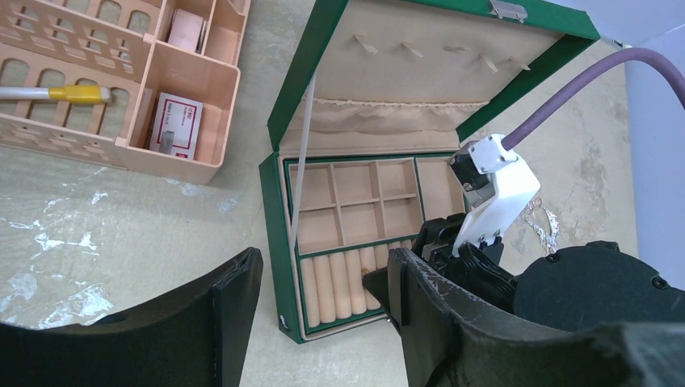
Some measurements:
Measured from the camera, the table seen at <121, 210> is 301 millimetres away.
Measured from the camera, the box seen at <269, 218> is 343 millimetres away.
Behind pixel <466, 60>, at a greater camera distance, sits pixel <347, 264>, by 49 millimetres.
When pixel <444, 137> and pixel <292, 277> are compared by camera distance, the farther is pixel <444, 137>.
From the viewpoint of this photo, pixel <91, 306> is 283 millimetres away.
